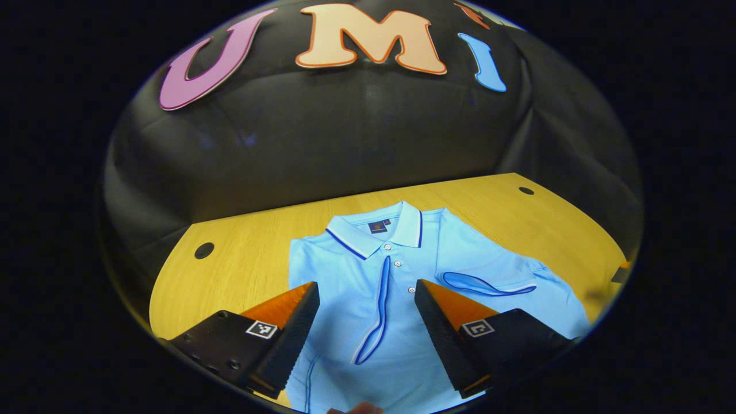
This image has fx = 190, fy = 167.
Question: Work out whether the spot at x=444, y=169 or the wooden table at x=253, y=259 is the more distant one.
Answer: the spot at x=444, y=169

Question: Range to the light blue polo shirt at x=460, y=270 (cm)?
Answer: 20.0 centimeters

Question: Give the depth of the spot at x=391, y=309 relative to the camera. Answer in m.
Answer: 0.165 meters

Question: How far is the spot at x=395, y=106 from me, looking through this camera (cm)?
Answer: 31.5 centimeters

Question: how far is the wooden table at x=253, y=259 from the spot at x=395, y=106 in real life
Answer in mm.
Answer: 414 millimeters

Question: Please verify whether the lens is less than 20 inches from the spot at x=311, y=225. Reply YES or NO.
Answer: YES

